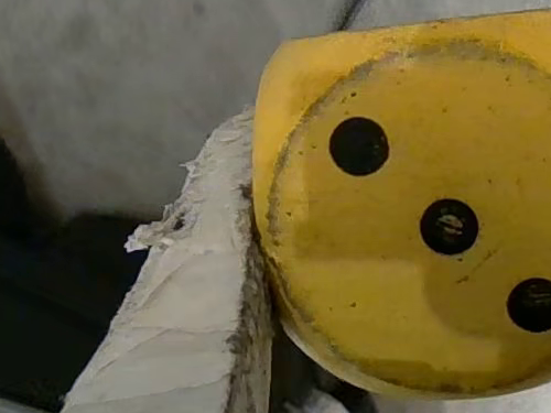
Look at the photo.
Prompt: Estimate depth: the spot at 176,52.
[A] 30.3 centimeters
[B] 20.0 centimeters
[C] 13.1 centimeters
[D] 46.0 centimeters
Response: D

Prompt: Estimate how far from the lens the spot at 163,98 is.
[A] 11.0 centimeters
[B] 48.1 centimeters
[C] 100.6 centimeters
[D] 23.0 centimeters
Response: B

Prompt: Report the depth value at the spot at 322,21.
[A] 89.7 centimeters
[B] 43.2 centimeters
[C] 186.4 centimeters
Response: B

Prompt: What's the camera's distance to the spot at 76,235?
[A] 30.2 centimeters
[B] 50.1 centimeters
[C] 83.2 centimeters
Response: B

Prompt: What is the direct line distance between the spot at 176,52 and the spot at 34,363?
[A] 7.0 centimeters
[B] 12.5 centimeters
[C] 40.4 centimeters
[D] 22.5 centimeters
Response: D

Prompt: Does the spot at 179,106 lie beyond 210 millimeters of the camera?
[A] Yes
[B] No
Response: A

